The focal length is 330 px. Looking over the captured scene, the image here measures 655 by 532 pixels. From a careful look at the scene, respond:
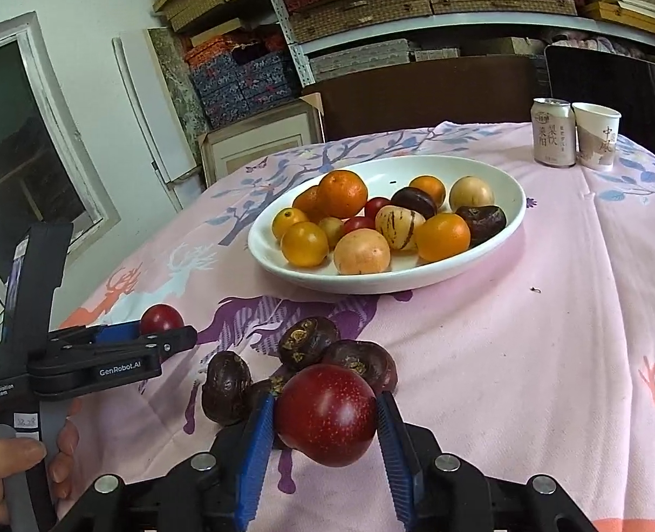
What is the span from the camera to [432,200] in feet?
0.86

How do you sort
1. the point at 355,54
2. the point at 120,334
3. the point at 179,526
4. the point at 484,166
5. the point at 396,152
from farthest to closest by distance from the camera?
1. the point at 355,54
2. the point at 396,152
3. the point at 484,166
4. the point at 120,334
5. the point at 179,526

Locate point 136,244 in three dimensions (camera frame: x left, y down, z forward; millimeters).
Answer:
(828, -122, 1279)

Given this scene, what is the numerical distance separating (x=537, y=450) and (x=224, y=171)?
5.145 feet

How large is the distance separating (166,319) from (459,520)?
0.835ft

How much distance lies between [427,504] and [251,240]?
0.857 feet

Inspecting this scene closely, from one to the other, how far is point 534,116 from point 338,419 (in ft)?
1.47

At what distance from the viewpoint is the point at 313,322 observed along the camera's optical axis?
20.3 centimetres

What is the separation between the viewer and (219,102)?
1.46 m

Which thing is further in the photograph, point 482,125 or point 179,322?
point 482,125

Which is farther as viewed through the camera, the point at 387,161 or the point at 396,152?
the point at 396,152

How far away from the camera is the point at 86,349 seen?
148 millimetres

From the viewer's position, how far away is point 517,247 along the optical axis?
0.779ft

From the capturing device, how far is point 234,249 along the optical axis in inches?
14.90

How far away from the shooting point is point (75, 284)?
102.0 cm

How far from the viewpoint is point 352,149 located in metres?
0.60

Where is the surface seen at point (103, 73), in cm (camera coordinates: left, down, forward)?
(95.7, -89.2, 102.6)

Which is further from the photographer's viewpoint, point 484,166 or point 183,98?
point 183,98

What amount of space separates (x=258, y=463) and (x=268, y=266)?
172 millimetres

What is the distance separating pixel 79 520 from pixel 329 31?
1384mm

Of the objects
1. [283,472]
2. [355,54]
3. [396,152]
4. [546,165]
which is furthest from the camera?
[355,54]

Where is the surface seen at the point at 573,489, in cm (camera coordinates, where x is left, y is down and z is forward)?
(-10.7, 9.0, 8.8)

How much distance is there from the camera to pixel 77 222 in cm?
110.6
